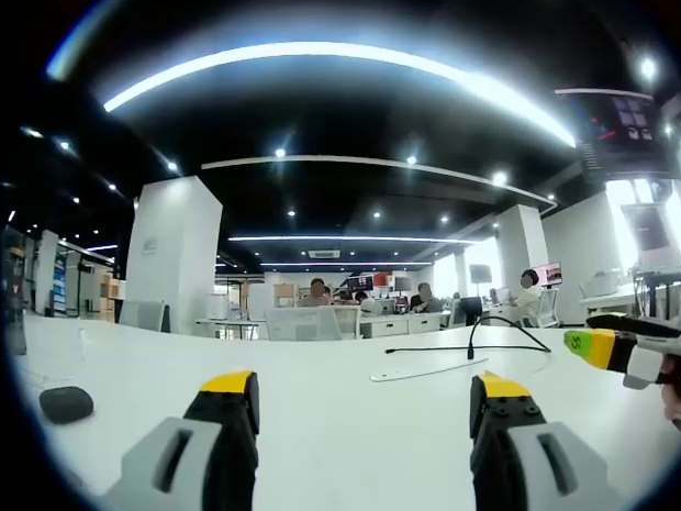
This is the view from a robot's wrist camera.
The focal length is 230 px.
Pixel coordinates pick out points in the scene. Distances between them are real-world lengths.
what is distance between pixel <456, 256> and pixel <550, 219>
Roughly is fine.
My estimate is 3.0 m.
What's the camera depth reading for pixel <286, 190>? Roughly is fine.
Roughly 3.7 m from the viewpoint.
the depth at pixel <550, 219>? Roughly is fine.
Somewhere near 3.8 m.
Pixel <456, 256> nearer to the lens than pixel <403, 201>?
No.
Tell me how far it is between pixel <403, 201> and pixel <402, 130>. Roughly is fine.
roughly 1.8 m
